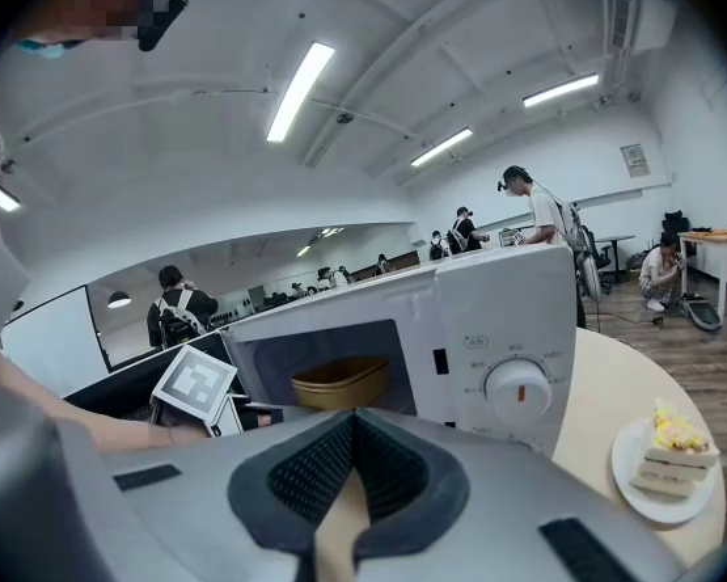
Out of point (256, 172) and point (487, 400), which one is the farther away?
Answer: Point (256, 172)
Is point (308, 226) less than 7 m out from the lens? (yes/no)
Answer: Yes
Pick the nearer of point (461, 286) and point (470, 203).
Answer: Point (461, 286)
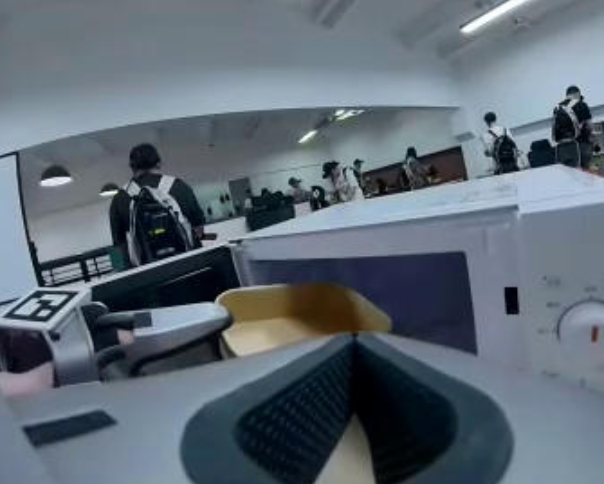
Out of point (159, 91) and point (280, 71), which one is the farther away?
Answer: Point (280, 71)
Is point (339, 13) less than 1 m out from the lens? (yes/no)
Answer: No
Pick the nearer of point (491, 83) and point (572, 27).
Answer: Point (572, 27)
